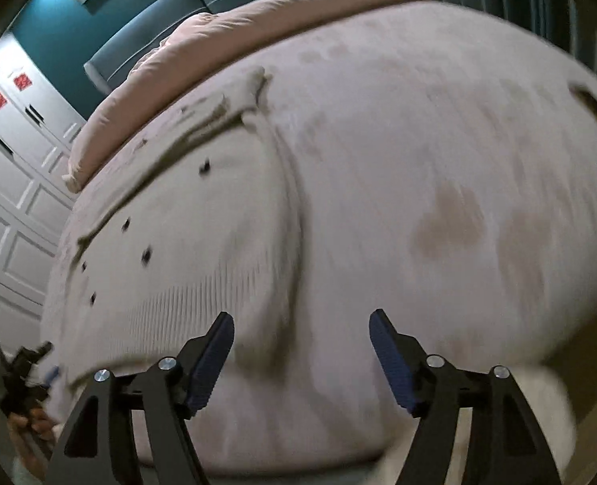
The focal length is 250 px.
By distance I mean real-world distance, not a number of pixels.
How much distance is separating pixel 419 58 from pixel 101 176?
92.9 centimetres

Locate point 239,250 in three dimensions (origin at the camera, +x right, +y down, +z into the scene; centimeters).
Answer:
(-4.8, 0.7, 19.5)

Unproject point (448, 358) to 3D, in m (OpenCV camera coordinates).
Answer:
(0.084, 0.064, 0.106)

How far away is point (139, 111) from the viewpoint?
2.144 ft

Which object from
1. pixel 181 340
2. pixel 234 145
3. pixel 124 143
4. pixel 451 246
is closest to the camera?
pixel 451 246

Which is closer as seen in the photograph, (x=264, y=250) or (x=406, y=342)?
(x=406, y=342)

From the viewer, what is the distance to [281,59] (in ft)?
1.451

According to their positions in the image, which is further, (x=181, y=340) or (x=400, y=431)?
(x=181, y=340)

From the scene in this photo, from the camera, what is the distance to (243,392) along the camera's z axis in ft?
0.462

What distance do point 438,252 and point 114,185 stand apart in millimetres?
646

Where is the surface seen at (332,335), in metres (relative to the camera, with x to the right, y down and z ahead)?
(0.021, 0.056, 0.139)

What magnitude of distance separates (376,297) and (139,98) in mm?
946

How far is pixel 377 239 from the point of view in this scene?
15.6 cm

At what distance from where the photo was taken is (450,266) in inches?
5.08

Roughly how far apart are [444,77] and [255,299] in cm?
33.6

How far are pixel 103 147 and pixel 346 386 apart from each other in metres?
1.069

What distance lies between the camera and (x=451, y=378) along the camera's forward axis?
0.059 meters

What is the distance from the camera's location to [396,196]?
0.165 metres

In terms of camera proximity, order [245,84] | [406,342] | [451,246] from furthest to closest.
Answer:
[245,84] → [451,246] → [406,342]

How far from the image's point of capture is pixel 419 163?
171 mm

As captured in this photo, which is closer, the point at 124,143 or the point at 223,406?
the point at 223,406

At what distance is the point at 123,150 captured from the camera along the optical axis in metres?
0.624

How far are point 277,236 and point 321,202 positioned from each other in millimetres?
43
